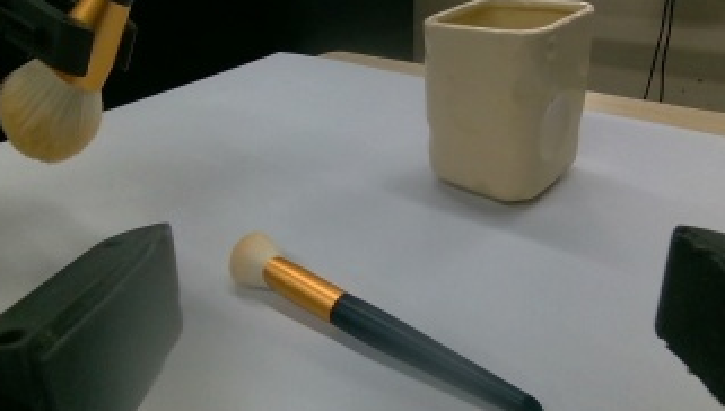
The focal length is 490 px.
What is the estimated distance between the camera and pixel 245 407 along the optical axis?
20.4 centimetres

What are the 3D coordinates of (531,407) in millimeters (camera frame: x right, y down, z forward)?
(64, 76, 183)

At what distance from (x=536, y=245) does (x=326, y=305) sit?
0.125m

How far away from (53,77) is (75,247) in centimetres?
13.4

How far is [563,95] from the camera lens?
0.917ft

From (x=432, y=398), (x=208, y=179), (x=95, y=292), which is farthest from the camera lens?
(x=208, y=179)

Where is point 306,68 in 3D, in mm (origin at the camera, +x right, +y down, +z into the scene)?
(-71, -173, 622)

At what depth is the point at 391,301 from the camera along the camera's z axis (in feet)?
0.814

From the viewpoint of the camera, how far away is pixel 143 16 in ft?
2.788

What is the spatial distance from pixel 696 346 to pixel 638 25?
148.9cm

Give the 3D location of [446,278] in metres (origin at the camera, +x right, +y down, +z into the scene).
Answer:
(0.044, 0.039, 0.258)

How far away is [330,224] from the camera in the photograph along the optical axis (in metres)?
0.314

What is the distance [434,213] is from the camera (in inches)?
12.25

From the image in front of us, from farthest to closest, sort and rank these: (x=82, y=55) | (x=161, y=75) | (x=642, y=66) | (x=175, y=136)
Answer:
(x=642, y=66)
(x=161, y=75)
(x=175, y=136)
(x=82, y=55)

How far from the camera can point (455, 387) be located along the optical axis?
0.657 feet

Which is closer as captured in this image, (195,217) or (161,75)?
(195,217)

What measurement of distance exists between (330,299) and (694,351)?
0.167 meters

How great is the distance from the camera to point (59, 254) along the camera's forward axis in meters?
0.317

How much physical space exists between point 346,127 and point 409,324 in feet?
0.815

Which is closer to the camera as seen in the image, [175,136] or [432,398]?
[432,398]

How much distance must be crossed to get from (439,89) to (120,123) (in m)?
0.375

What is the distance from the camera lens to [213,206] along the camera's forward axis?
349 millimetres
